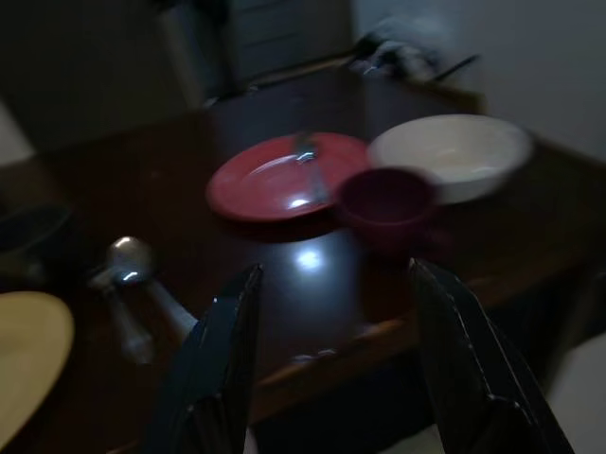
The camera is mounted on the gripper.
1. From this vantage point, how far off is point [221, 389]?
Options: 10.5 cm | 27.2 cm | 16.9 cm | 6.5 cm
6.5 cm
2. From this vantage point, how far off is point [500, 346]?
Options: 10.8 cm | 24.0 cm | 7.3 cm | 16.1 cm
7.3 cm
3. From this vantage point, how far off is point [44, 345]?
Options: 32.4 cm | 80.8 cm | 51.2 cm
32.4 cm
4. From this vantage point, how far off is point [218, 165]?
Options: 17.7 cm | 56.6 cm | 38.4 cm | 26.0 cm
56.6 cm
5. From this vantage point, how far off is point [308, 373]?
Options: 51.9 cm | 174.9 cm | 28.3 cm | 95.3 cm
28.3 cm
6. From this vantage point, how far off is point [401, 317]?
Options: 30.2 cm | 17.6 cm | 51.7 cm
30.2 cm
